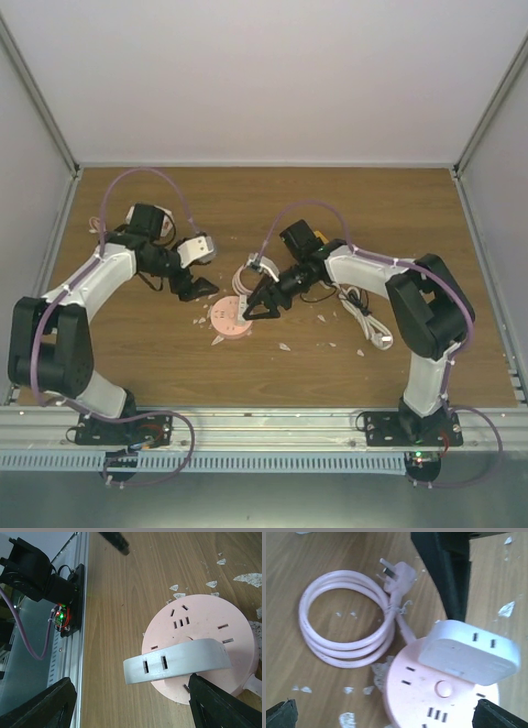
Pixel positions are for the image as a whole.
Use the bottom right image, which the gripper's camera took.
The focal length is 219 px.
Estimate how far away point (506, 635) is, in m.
0.247
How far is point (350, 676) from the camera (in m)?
0.214
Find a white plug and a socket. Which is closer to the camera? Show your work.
White plug: pixel (469, 651), depth ≈ 14.6 cm
Socket: pixel (438, 712), depth ≈ 18.1 cm
Comparison: 14.6 < 18.1
Closer: white plug
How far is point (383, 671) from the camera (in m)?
0.219
